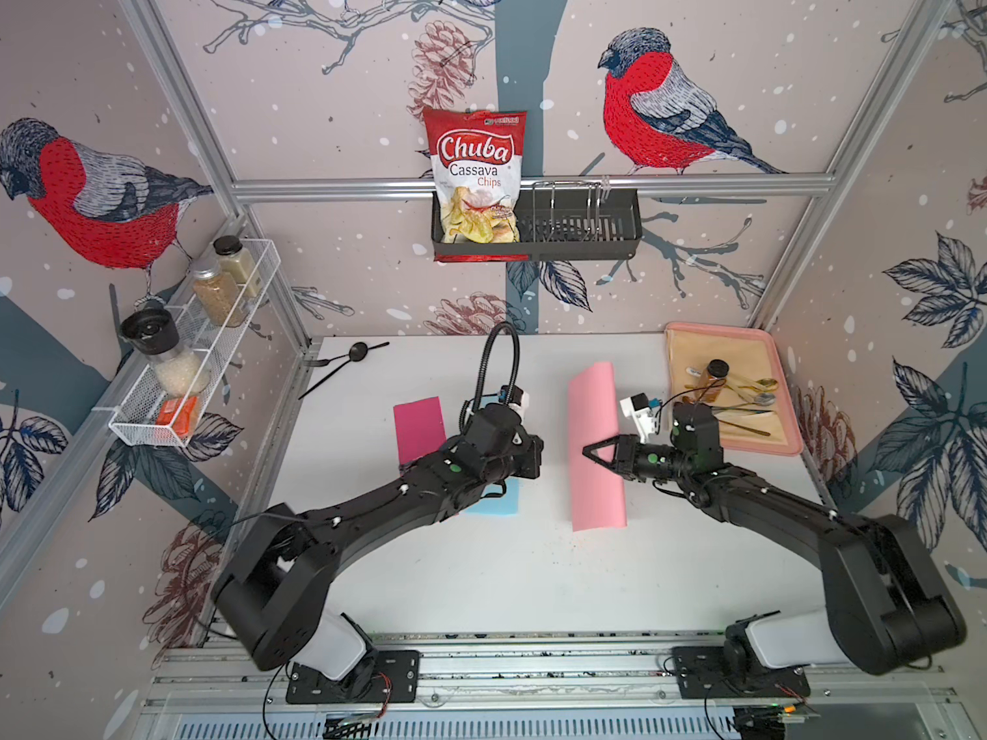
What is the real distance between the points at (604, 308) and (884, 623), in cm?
90.0
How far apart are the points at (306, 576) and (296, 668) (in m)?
0.456
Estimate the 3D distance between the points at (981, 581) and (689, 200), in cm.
81.4
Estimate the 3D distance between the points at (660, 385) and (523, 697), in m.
0.716
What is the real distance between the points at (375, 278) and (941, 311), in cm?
110.0
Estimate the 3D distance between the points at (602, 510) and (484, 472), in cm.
24.6
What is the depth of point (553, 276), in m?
1.167
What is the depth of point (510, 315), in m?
1.243
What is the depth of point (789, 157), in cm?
92.7
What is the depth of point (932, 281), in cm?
75.2
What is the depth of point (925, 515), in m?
0.775
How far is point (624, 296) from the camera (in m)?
1.210
